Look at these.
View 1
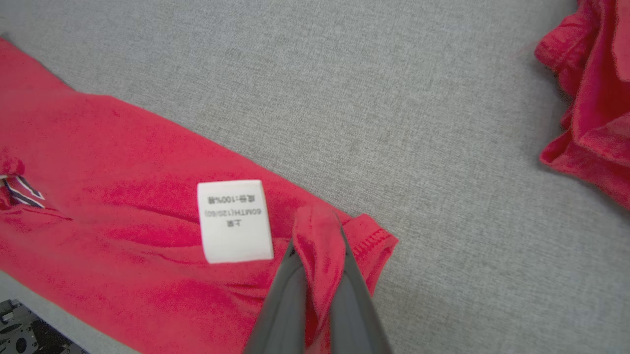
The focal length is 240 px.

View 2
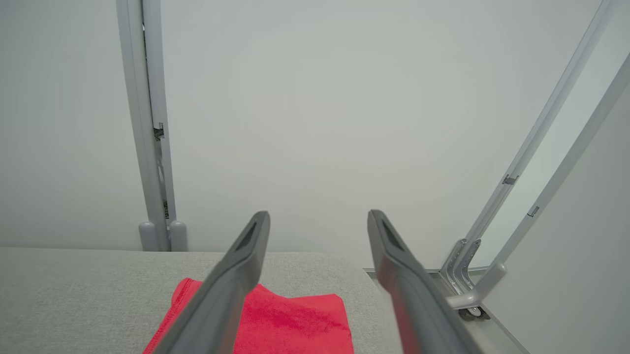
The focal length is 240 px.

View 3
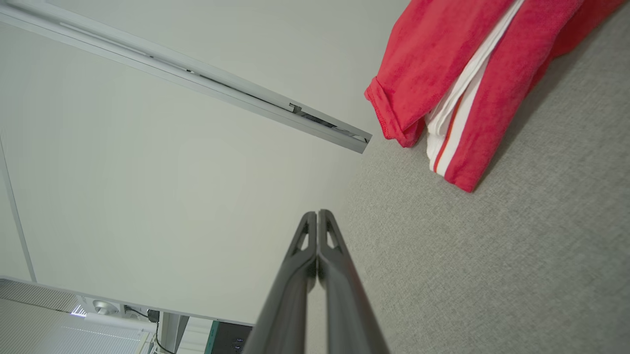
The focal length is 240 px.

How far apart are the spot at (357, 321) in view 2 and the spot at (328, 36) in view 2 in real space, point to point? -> 52.1 centimeters
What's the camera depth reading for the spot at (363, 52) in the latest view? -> 60.4 centimeters
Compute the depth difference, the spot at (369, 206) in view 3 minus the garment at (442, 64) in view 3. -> 15.8 centimeters
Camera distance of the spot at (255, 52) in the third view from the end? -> 16.5 centimeters
